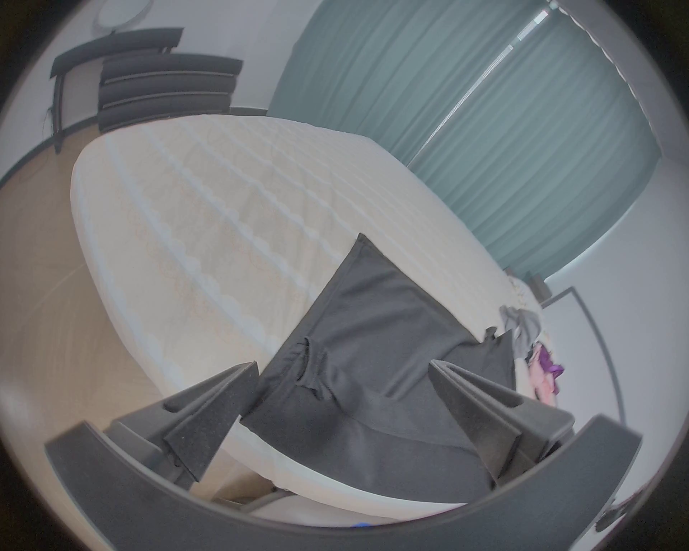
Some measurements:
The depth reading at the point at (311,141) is 50.1 centimetres.
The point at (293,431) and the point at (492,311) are 68.6 centimetres apart.
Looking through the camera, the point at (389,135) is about 131.2 centimetres away.
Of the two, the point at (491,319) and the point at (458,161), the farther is the point at (458,161).
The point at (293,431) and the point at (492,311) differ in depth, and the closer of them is the point at (293,431).
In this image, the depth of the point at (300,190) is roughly 31.2 centimetres.
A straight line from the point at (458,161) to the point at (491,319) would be 132.5 centimetres long.
